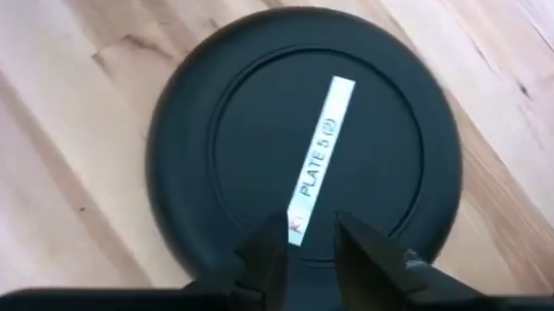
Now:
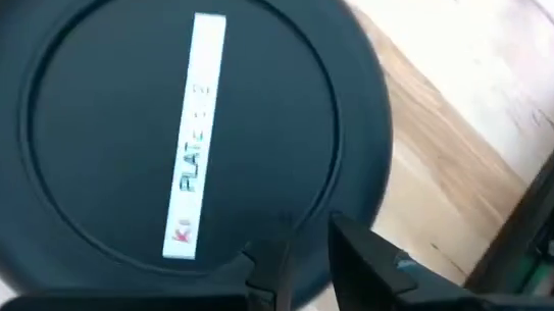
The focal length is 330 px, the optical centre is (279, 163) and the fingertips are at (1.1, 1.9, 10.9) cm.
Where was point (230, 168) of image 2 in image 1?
[337, 188]
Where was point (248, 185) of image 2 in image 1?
[347, 201]
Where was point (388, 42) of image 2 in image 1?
[467, 119]
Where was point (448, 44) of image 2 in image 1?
[517, 129]
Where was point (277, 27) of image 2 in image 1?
[389, 95]
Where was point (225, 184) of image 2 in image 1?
[331, 199]
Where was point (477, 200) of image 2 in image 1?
[528, 263]
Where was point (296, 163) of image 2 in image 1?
[386, 194]
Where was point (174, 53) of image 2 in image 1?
[312, 102]
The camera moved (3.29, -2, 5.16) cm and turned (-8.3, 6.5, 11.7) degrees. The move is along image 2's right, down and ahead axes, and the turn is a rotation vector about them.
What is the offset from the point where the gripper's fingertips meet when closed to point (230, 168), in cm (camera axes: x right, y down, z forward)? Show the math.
Same point in image 1: (337, 188)
Lens distortion: small
With the camera's turn undone = (337, 188) rotated by (8.3, -6.5, -11.7) degrees = (298, 132)
Shift in x = 298 - 230 = 68 px
Pixels from centre = 298 - 279 = 19 px
Depth = (focal length × move right - pixels from centre × move ahead) / shift = (330 × 3.29 - 19 × 5.16) / 68 = (1085.7 - 98.04) / 68 = 987.66 / 68 = 14.5 cm
Right of the camera = (x - centre x) × depth / focal length = (230 - 279) × 14.5 / 330 = -2.2 cm
Down from the camera = (y - centre y) × depth / focal length = (168 - 163) × 14.5 / 330 = 0.2 cm
Offset = (right, down, depth) - fingertips = (-2.2, 0.2, 14.5) - (1.1, 1.9, 10.9) = (-3.3, -1.7, 3.6) cm
If I closed now, would that point be between the fingertips? no
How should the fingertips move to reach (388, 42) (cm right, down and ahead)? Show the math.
Same point in image 1: (467, 119)
Lens distortion: small, but there's too little parallax to triangulate reliably
Depth ≈ 18.1 cm
Right of the camera = (x - centre x) × depth / focal length = (388 - 279) × 18.1 / 330 = 6.0 cm
Down from the camera = (y - centre y) × depth / focal length = (42 - 163) × 18.1 / 330 = -6.6 cm
Offset = (right, down, depth) - fingertips = (6.0, -6.6, 18.1) - (1.1, 1.9, 10.9) = (4.9, -8.5, 7.2) cm
If I closed now, would that point be between the fingertips? no
